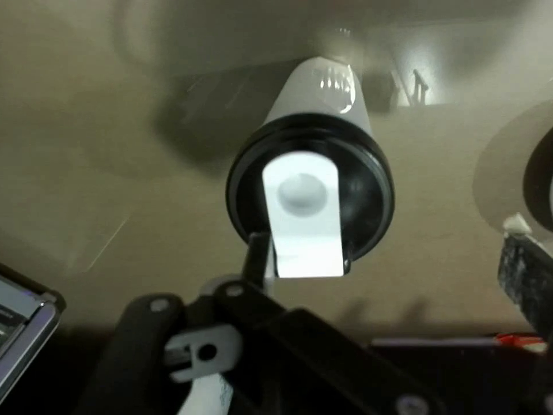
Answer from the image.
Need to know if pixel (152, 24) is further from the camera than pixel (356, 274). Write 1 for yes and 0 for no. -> 0
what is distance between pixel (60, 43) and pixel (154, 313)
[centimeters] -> ~38.6 cm
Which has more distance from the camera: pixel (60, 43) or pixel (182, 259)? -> pixel (182, 259)
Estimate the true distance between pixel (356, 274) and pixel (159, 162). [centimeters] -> ~26.3 cm
